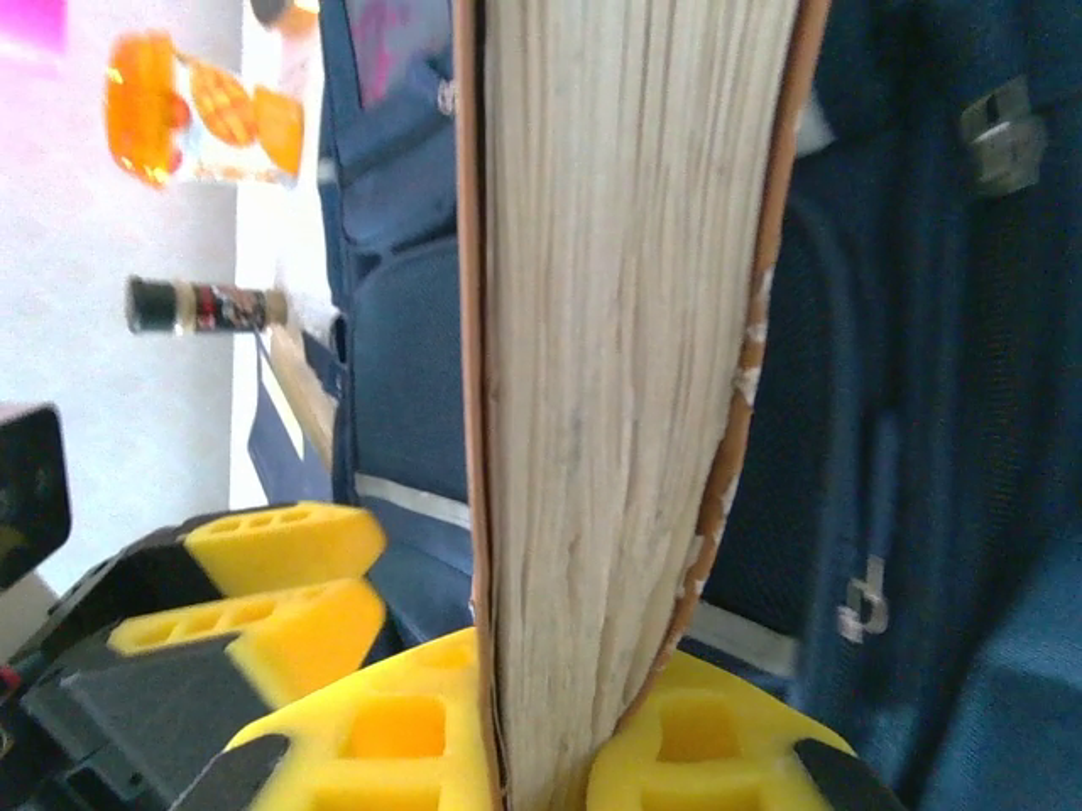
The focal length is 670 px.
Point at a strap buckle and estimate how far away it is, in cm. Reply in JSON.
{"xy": [1005, 136], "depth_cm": 10.7}
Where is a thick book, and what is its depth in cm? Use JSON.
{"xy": [629, 125], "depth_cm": 5.6}
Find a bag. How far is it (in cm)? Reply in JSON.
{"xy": [891, 587], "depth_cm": 12.4}
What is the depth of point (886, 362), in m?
0.127
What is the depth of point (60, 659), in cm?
15.4
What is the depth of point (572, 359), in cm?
6.0
